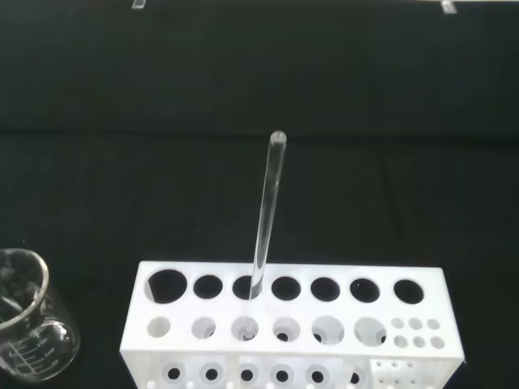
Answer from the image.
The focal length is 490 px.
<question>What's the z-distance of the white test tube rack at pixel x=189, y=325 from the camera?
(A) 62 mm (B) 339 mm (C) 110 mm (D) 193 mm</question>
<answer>(B)</answer>
